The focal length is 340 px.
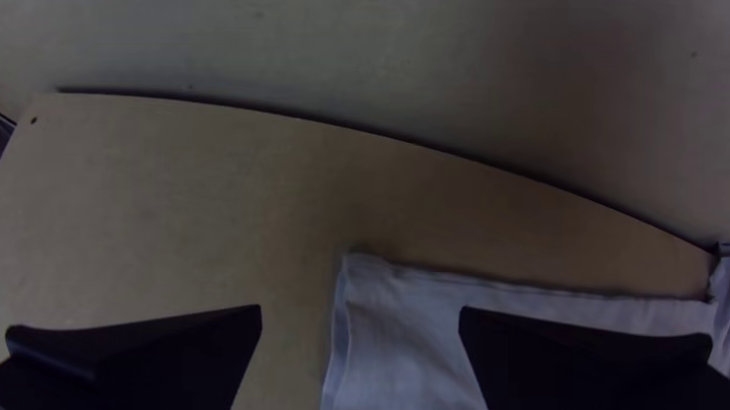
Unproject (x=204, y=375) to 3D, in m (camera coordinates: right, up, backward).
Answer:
(-0.037, -0.039, -0.066)

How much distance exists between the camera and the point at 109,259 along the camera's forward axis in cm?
14.7

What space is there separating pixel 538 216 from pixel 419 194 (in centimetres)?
8.9

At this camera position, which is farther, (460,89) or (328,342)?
(460,89)

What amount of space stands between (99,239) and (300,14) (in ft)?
0.55

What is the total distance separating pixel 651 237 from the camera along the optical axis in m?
0.25

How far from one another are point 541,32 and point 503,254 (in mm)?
132

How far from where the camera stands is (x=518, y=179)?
22.3cm

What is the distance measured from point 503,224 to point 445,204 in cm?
4.2

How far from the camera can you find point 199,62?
188 mm

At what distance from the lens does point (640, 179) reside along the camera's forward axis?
220 mm

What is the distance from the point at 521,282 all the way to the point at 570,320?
5.1 centimetres

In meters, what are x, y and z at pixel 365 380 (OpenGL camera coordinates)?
(0.000, -0.087, -0.154)

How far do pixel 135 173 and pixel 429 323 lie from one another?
18.9 centimetres

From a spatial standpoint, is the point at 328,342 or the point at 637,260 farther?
the point at 637,260

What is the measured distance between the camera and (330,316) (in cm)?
16.2

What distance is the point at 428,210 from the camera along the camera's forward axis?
0.645 feet

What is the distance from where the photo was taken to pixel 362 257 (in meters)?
0.18

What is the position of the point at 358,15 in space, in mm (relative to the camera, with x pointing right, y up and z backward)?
(-3, 97, -154)

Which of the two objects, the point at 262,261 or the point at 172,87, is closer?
the point at 262,261

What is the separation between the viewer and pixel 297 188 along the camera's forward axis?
0.609 feet
